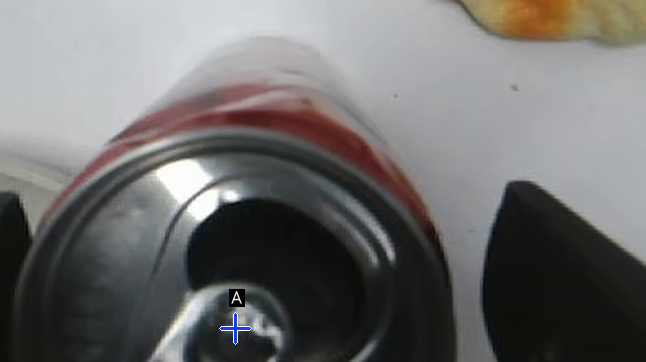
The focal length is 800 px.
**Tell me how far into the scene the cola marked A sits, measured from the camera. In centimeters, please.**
8.8cm

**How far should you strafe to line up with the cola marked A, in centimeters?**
left 0.4cm

